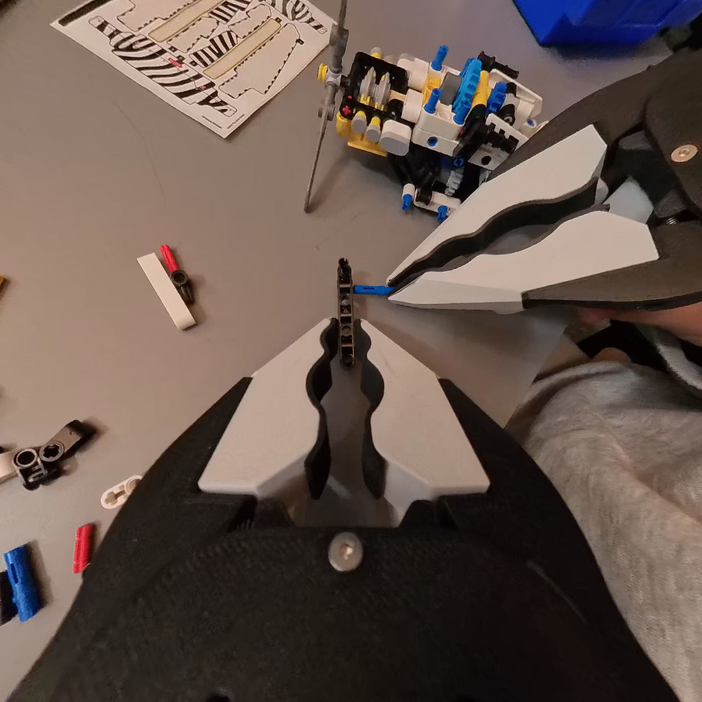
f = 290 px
the spot at pixel (280, 329) vs the spot at pixel (256, 44) farther = the spot at pixel (256, 44)
line length the spot at pixel (301, 524) to the spot at pixel (192, 156) = 20.0 centimeters
farther of the spot at pixel (192, 156) and the spot at pixel (392, 410) = the spot at pixel (192, 156)
camera-to-spot at pixel (563, 456) distance = 16.0 centimeters
spatial distance the spot at pixel (563, 456) to the spot at pixel (280, 329) = 16.7 centimeters
the spot at pixel (301, 524) camera depth = 13.5 centimeters
